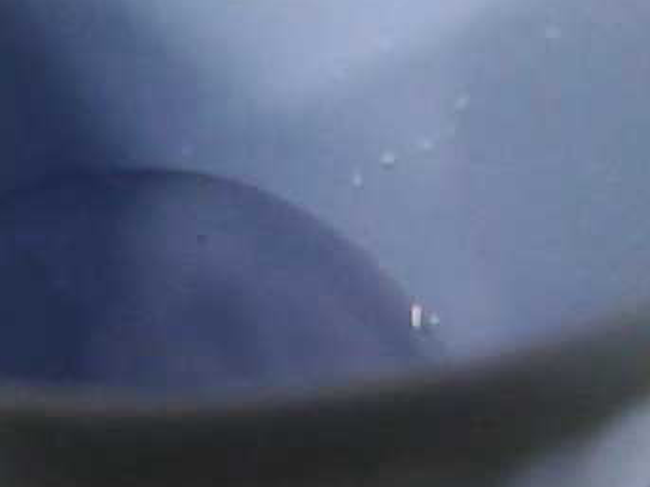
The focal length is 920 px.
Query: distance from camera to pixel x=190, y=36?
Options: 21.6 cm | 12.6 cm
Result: 12.6 cm
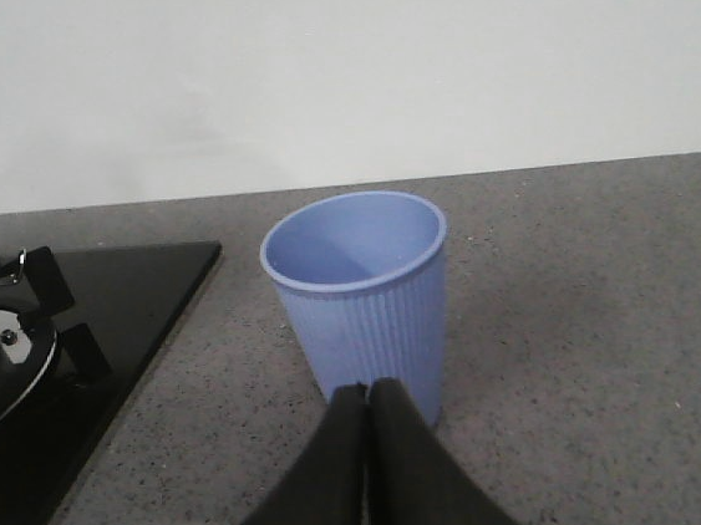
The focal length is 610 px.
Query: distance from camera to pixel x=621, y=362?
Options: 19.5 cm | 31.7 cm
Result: 31.7 cm
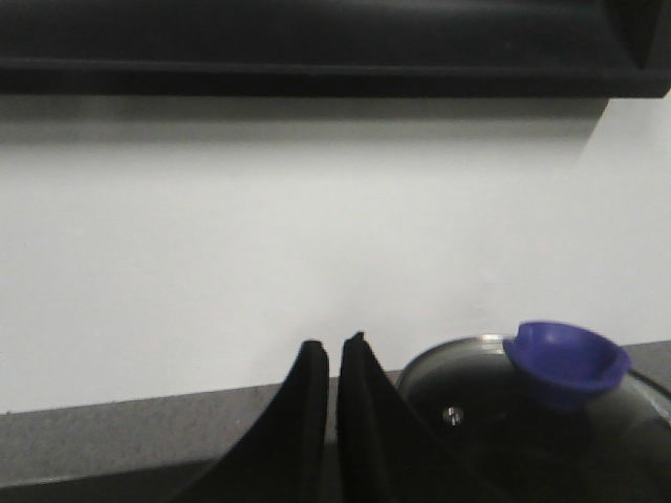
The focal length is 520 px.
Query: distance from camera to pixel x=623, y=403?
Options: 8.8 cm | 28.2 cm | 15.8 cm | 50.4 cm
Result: 28.2 cm
